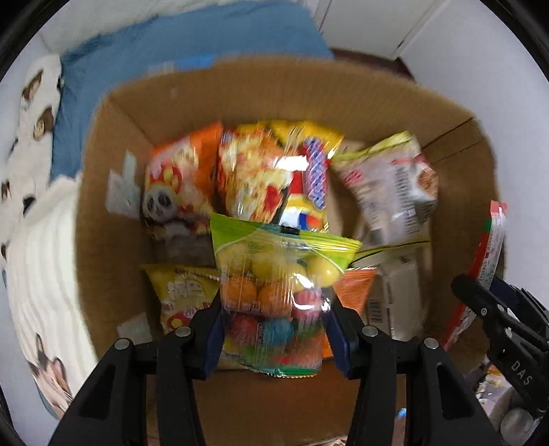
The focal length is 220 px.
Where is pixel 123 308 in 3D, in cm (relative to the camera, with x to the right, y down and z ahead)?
(-11.8, 6.4, 12.7)

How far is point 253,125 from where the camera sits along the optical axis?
174 mm

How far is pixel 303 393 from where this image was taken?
0.477ft

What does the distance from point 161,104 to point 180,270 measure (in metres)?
0.129

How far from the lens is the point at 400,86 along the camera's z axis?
11.7 cm

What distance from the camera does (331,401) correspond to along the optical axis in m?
0.129

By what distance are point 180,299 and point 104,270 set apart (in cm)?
6.6

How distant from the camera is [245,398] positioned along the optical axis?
0.143 m

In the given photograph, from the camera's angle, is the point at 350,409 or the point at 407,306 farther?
the point at 407,306

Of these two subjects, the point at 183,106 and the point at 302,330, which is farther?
the point at 183,106

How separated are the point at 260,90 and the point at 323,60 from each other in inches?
1.94

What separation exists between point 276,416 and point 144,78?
26.0 cm

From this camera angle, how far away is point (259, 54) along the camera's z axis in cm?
10.3

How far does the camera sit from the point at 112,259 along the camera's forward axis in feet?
0.413

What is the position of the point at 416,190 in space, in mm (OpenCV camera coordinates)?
(127, -31, 161)

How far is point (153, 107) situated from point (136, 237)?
10.9 centimetres

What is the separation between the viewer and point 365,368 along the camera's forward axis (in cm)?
5.9

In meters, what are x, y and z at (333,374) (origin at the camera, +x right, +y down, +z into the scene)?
(0.058, 0.149, 0.168)

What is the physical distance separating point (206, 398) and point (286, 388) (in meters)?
0.075

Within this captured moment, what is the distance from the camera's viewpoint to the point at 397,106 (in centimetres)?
14.1

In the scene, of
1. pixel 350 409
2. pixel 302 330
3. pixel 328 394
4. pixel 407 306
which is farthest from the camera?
pixel 407 306

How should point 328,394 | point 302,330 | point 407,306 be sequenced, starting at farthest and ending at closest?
point 407,306
point 328,394
point 302,330
